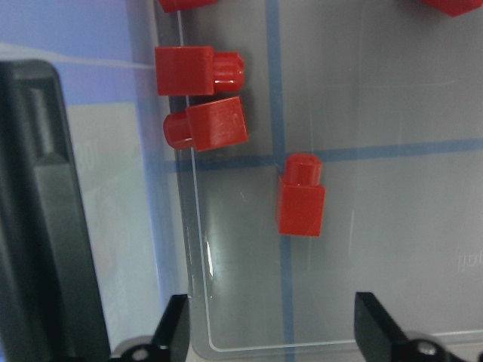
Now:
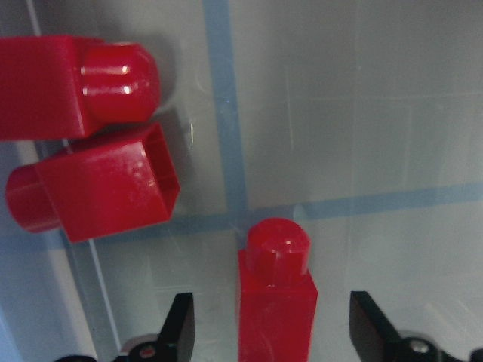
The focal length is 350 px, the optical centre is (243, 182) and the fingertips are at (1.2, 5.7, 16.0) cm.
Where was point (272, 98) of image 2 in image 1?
[302, 85]
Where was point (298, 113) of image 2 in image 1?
[316, 94]
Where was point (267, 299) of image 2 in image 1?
[297, 191]
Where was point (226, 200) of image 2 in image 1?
[273, 146]
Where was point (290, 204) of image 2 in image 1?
[310, 151]
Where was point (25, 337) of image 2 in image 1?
[155, 218]
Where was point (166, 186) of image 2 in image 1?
[246, 124]
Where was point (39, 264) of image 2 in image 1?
[162, 180]
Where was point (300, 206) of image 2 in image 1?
[316, 152]
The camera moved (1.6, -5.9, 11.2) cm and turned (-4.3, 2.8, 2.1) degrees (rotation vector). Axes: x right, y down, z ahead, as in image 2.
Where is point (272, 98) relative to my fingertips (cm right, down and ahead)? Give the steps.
Same point in image 1: (302, 85)
Lens distortion: small
Corrected for the turn = (302, 85) rotated by (4.3, -2.8, -2.1) degrees = (282, 55)
Parallax in y = 55 - 98 = -43 px
Pixels from centre = 55 - 182 = -127 px
Depth = (focal length · move down - pixels from centre · move ahead) / parallax = (350 · (-5.9) - (-127) · 11.2) / (-43) = (-2065 - (-1422.4)) / (-43) = -642.6 / (-43) = 14.9 cm
Right of the camera = (x - centre x) · depth / focal length = (272 - 243) · 14.9 / 350 = 1.2 cm
Down from the camera = (y - centre y) · depth / focal length = (98 - 182) · 14.9 / 350 = -3.6 cm
From the fingertips = (right, down, depth) - fingertips = (1.2, -3.6, 14.9) - (1.2, 5.7, 16.0) = (0.0, -9.3, -1.1) cm
Would closing now pinch that exact spot? no
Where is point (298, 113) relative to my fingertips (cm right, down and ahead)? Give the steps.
Same point in image 1: (316, 94)
Lens distortion: small
Corrected for the turn = (316, 94) rotated by (4.3, -2.8, -2.1) degrees = (296, 64)
Parallax in y = 64 - 113 = -49 px
Pixels from centre = 64 - 182 = -118 px
Depth = (focal length · move down - pixels from centre · move ahead) / parallax = (350 · (-5.9) - (-118) · 11.2) / (-49) = (-2065 - (-1321.6)) / (-49) = -743.4 / (-49) = 15.2 cm
Right of the camera = (x - centre x) · depth / focal length = (298 - 243) · 15.2 / 350 = 2.4 cm
Down from the camera = (y - centre y) · depth / focal length = (113 - 182) · 15.2 / 350 = -3.0 cm
From the fingertips = (right, down, depth) - fingertips = (2.4, -3.0, 15.2) - (1.2, 5.7, 16.0) = (1.2, -8.7, -0.8) cm
Would closing now pinch that exact spot? no
